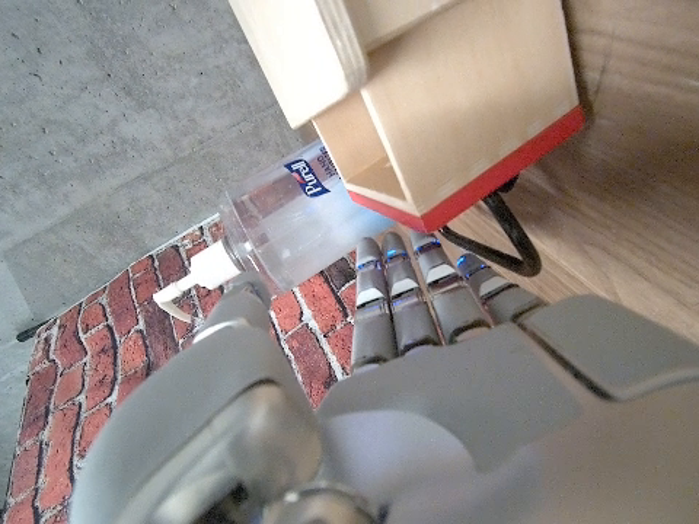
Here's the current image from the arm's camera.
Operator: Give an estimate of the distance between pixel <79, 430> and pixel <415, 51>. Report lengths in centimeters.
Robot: ~86.0cm
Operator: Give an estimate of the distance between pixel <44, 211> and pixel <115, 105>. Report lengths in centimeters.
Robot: ~27.8cm
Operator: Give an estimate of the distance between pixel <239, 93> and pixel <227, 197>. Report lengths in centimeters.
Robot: ~63.2cm
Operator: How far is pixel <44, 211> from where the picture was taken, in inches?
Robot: ~30.2in
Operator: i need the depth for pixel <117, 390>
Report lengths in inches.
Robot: ~27.6in
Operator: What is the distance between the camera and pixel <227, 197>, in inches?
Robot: ~10.8in
